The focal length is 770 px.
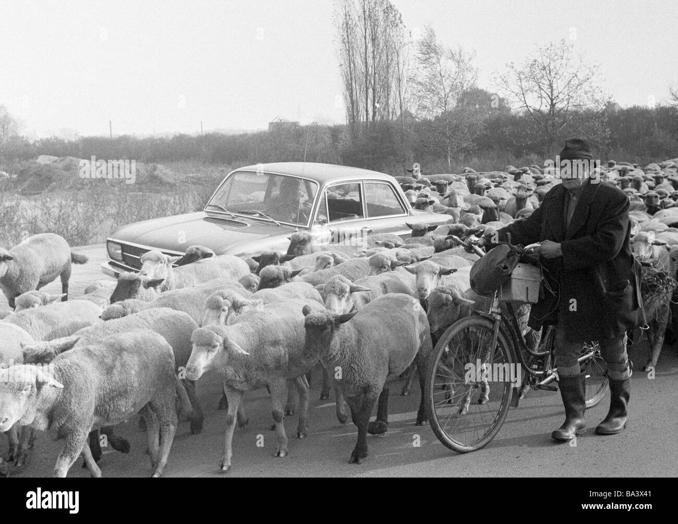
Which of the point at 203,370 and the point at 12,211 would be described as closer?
the point at 203,370

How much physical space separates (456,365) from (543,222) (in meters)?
1.37

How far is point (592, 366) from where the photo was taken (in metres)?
7.29

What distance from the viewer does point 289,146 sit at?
38.0m

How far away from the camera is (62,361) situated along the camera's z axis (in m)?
5.39

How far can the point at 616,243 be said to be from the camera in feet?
18.1

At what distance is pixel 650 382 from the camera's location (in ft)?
24.5

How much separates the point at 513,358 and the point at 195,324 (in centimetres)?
268

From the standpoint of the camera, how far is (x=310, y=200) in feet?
33.6

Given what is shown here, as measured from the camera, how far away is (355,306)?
290 inches

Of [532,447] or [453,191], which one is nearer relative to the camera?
[532,447]

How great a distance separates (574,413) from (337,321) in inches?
77.8

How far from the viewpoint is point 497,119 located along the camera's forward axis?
2221 inches

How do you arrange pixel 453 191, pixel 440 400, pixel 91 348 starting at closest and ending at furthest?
pixel 91 348 < pixel 440 400 < pixel 453 191

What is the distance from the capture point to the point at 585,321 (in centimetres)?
579

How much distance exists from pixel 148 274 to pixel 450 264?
3.40m

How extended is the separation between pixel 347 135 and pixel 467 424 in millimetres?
43902

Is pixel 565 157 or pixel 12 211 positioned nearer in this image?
pixel 565 157

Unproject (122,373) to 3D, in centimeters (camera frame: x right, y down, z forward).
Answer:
(-155, 80, 552)

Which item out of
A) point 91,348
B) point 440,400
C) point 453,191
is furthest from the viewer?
point 453,191

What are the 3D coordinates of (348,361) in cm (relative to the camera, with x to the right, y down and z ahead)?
(7, 77, 597)

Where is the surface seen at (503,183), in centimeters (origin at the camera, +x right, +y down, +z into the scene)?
(502, -239, 2361)

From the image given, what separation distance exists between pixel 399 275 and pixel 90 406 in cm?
387
